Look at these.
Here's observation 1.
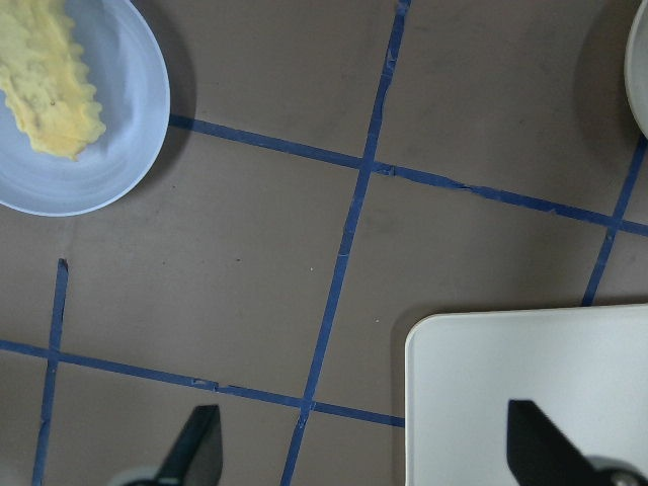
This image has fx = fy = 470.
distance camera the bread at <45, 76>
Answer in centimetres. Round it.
35
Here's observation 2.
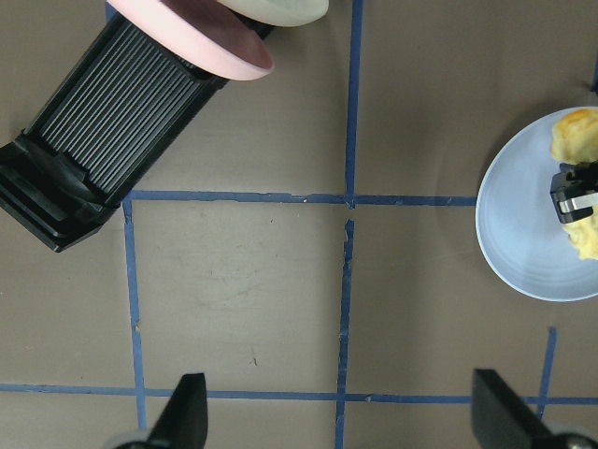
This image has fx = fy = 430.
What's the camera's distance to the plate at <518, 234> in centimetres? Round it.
46
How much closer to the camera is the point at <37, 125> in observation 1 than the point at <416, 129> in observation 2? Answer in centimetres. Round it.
9
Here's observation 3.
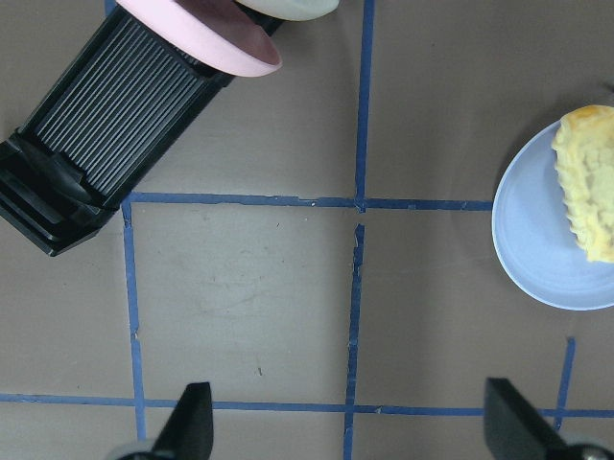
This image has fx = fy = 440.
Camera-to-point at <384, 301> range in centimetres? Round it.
48
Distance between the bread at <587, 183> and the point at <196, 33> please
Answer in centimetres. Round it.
35
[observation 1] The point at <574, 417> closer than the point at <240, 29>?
Nope.
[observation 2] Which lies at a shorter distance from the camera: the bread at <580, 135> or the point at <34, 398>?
bread at <580, 135>
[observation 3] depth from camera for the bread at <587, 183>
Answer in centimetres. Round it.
40
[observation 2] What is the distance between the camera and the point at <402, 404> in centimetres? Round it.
52
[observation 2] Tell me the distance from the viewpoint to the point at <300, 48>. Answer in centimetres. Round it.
43
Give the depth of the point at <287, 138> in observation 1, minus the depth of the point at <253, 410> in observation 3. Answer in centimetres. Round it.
-10
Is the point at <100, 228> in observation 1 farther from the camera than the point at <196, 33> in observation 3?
Yep.
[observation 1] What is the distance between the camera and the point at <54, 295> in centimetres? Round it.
43
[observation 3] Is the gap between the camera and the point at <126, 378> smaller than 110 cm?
Yep.
